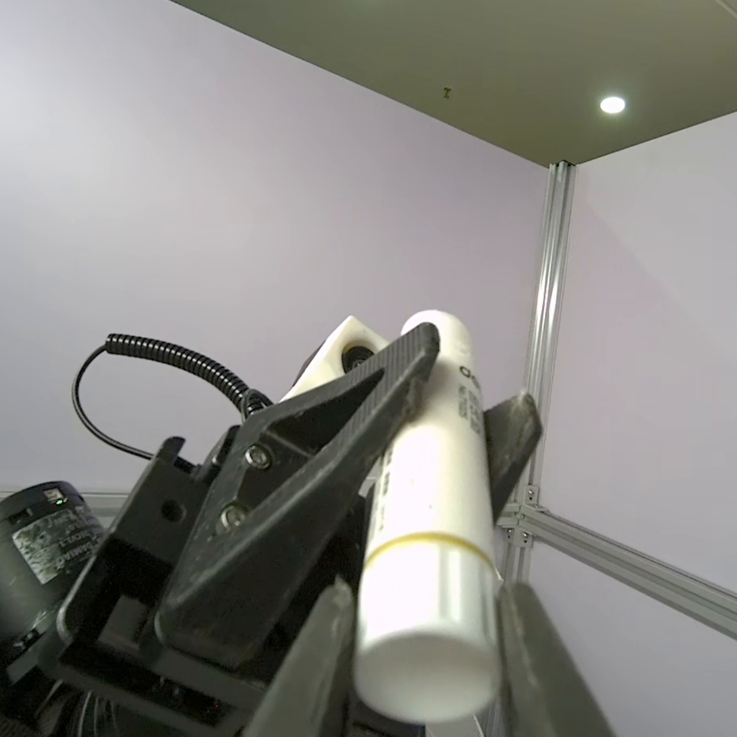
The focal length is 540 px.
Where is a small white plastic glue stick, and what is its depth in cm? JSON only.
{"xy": [429, 649], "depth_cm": 8.0}
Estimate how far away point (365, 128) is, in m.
0.757
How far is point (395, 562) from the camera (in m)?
0.089
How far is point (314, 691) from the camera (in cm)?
7.0
